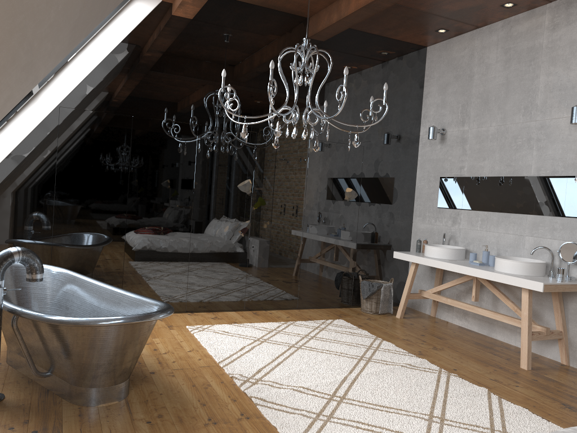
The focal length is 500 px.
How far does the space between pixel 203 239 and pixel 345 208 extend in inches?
70.4

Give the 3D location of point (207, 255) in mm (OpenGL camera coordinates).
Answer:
(-871, -416, -5383)

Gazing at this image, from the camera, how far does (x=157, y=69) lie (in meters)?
5.04

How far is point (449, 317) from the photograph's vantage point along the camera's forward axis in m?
5.81

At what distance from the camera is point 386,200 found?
631 centimetres

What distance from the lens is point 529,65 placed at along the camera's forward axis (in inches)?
197

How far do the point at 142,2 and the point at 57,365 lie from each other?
3546 millimetres

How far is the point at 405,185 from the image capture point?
21.1ft

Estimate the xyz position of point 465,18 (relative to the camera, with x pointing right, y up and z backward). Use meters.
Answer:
(1.90, 2.13, -5.36)

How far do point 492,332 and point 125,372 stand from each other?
385cm

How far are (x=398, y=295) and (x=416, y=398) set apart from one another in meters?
3.15

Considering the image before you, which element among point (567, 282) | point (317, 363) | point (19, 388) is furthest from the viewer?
point (567, 282)

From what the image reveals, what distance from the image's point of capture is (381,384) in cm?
360

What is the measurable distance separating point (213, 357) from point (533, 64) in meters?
4.12

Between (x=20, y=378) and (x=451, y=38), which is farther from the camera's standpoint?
(x=451, y=38)

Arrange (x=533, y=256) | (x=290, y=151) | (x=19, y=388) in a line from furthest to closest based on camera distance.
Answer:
1. (x=290, y=151)
2. (x=533, y=256)
3. (x=19, y=388)

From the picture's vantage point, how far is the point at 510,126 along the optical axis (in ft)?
17.0

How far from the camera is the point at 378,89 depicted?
6.15m

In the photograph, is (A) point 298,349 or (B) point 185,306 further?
(B) point 185,306

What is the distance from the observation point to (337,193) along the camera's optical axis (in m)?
6.00

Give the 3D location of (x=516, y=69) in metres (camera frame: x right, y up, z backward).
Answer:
(2.34, 1.51, -5.13)

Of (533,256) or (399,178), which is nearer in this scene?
(533,256)

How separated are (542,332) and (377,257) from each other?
7.50ft
